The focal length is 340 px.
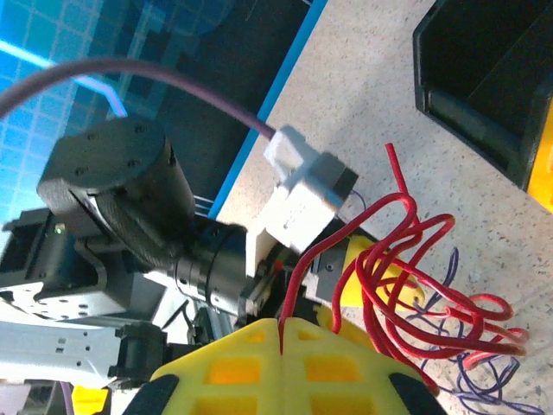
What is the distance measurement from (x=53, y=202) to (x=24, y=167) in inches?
20.59

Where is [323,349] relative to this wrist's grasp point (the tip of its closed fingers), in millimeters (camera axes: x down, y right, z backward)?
(-5, 8, 20)

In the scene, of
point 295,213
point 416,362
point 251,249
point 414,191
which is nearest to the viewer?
point 295,213

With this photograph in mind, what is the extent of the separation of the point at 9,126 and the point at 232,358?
661mm

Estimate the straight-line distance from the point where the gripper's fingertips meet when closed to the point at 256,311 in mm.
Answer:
101

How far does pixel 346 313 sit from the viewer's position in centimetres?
32.3

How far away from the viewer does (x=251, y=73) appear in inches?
25.04

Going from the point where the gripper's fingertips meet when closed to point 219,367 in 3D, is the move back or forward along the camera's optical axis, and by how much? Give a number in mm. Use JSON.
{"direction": "back", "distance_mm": 22}

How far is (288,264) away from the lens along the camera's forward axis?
0.203 m

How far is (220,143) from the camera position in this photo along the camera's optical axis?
0.685m

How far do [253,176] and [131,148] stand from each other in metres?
0.413

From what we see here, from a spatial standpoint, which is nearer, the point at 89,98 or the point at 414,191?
the point at 414,191

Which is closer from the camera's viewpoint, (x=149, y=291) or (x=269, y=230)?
(x=269, y=230)

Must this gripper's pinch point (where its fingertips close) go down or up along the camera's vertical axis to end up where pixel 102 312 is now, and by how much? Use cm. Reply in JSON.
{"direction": "down", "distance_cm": 3.3}

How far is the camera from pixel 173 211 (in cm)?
19.6

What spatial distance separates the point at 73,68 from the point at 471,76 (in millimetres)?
274

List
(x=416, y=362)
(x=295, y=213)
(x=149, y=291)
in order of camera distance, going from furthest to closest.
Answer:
(x=149, y=291) > (x=416, y=362) > (x=295, y=213)

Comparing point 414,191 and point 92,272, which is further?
point 414,191

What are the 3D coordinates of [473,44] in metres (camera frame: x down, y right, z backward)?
(-0.124, 0.146, -0.249)

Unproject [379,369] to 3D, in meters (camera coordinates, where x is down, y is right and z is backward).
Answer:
(0.030, 0.020, -0.064)

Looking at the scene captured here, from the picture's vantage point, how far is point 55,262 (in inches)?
7.77

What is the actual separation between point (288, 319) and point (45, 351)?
0.426 m

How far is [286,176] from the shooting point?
6.76 inches

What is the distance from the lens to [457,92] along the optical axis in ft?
0.890

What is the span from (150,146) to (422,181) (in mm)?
226

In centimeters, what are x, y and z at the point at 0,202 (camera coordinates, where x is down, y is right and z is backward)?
(-1.5, -49.6, -59.8)

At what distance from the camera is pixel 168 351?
18.80 inches
